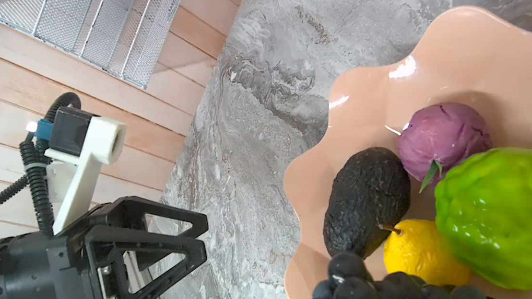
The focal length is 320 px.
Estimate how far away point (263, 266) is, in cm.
39.5
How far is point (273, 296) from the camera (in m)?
0.368
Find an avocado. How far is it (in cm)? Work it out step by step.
Position in the image: (365, 203)
Endpoints: (330, 195), (406, 213)
Apparent span = √((406 − 330)² + (213 − 195)²) = 78 px
Real span ≈ 5.6 cm
Distance = focal length × real span ÷ apparent span = 320 × 5.6 ÷ 78 = 23.0 cm
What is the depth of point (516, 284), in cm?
16.8
